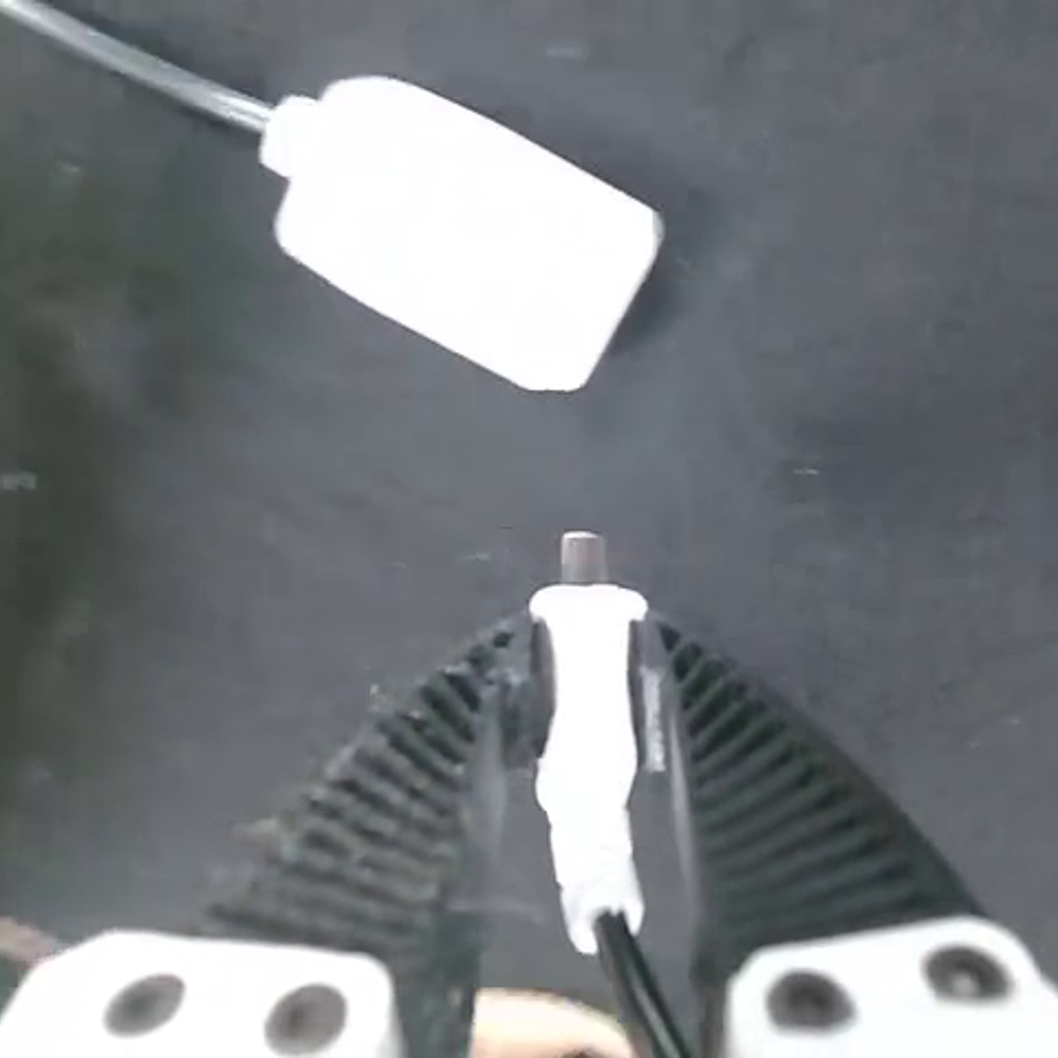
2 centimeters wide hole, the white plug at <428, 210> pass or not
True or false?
False
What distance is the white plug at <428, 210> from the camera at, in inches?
About 6 inches
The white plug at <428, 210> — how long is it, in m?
About 0.06 meters
